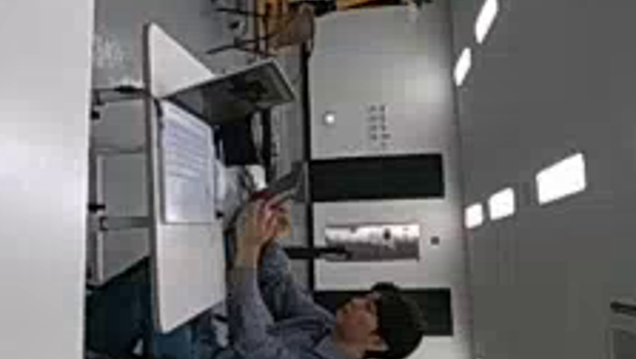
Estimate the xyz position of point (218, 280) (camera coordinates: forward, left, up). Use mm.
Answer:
(1518, 250, -249)

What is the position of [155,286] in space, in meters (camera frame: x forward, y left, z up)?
(1.118, 0.300, -0.196)

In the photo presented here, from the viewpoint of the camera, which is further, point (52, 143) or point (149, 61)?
point (149, 61)

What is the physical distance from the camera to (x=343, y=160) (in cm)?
689.2

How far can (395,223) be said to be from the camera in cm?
692.2

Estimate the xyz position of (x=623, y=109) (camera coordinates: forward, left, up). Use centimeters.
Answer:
(380.9, -179.1, 41.7)

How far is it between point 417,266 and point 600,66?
340.6 centimetres

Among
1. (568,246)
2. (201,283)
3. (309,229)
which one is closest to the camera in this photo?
(201,283)

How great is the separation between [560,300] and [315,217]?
2.87 metres

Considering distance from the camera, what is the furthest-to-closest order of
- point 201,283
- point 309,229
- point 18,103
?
point 309,229 > point 201,283 > point 18,103

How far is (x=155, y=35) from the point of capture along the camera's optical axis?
1.19m

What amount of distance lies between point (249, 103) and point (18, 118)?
0.92 m

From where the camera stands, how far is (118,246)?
2487 mm

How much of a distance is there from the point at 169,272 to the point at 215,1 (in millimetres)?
3765

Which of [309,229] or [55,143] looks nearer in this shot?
[55,143]

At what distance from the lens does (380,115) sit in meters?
6.86

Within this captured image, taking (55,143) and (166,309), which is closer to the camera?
(55,143)

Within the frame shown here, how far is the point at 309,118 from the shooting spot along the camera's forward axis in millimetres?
6905

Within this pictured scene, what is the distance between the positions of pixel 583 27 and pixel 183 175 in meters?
3.86

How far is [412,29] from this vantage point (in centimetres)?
684.9

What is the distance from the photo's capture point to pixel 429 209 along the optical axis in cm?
692.8

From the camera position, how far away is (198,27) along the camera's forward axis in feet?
13.38

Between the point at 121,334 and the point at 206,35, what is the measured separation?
290.0cm
